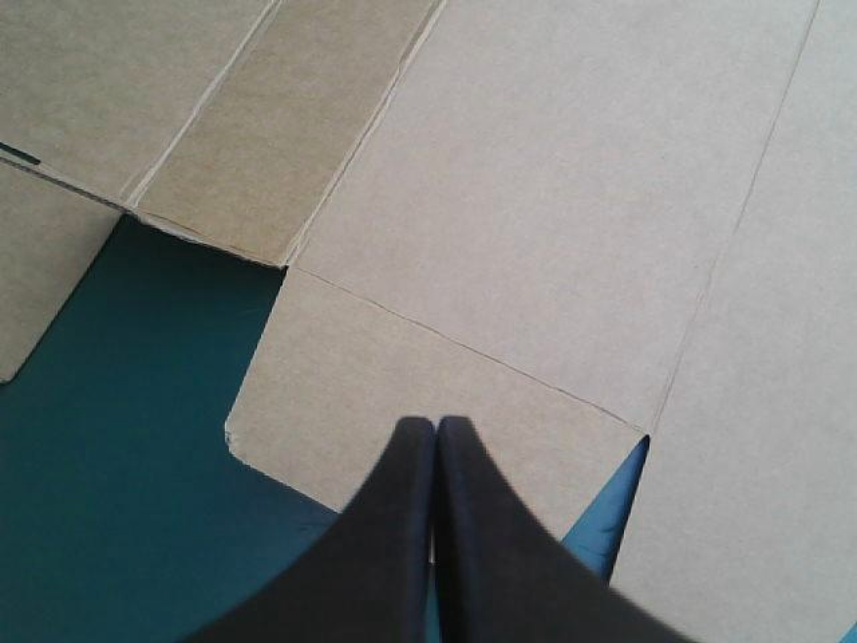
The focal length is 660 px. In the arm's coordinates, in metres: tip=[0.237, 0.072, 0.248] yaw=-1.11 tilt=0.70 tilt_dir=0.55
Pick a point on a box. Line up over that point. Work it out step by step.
Box: pixel (577, 161)
Spot straight below the gripper: (454, 495)
Error right in the picture ≈ 0.061 m
Error up in the picture ≈ 0.162 m
Picture right, in the arm's axes = (cos(yaw), sin(yaw)) = (cos(-1.11), sin(-1.11)) = (0.445, -0.896)
Picture up, in the arm's axes = (-sin(yaw), cos(yaw)) = (0.896, 0.445)
Move = error right · picture right + error up · picture up = 0.061 · (0.445, -0.896) + 0.162 · (0.896, 0.445) = (0.172, 0.017) m
Goal = tip + move = (0.237, 0.072) + (0.172, 0.017) = (0.409, 0.089) m
Distance to move = √(0.172² + 0.017²) = 0.173 m
Lined up to begin with (within 0.02 m)? 0.173 ≥ 0.02, so no
